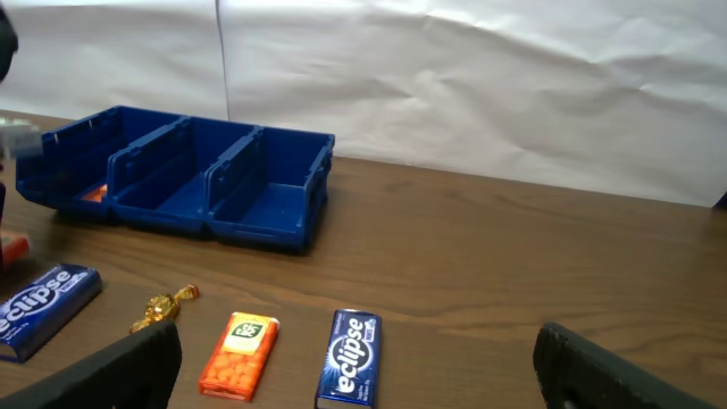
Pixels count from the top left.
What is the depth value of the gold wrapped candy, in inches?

About 11.6 inches from the camera.

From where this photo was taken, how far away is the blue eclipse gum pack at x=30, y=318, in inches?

Looks like 10.3 inches.

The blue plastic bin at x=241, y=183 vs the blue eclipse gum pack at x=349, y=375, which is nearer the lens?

The blue eclipse gum pack, it seems.

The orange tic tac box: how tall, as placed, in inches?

It stands 0.7 inches high.

